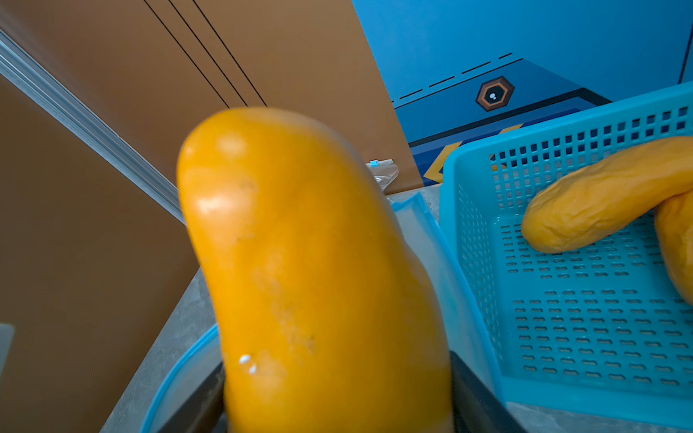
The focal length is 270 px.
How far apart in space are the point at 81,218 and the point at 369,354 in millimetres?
742

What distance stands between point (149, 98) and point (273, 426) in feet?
2.05

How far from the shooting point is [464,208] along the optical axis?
312 millimetres

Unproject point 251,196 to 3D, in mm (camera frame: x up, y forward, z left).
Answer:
(4, 63, 22)

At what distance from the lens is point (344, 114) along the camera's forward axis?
1.466 ft

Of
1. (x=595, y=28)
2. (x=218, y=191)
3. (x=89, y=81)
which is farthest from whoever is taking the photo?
(x=89, y=81)

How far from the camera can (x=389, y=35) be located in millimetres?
354

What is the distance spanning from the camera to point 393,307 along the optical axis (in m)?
0.07

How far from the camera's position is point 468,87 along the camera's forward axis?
0.38m

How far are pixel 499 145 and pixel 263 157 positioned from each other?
0.33m

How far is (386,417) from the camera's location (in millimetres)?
64

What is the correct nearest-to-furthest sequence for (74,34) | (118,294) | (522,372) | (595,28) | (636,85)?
(522,372) → (595,28) → (636,85) → (74,34) → (118,294)

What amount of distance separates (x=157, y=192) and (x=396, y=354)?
2.595 ft

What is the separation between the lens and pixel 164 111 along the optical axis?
52.4 cm

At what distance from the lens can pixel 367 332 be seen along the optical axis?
0.07 meters

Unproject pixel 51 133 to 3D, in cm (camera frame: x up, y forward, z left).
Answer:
(15.5, 53.0, 59.1)

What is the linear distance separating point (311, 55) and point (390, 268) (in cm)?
40.0

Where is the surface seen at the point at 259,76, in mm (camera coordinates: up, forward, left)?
(210, 431, 141)

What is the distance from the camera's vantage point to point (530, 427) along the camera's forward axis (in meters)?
0.24

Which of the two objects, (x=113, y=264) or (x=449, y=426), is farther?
(x=113, y=264)

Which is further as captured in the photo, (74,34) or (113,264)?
(113,264)

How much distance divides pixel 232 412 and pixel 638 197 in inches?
13.59

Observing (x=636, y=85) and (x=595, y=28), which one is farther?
(x=636, y=85)
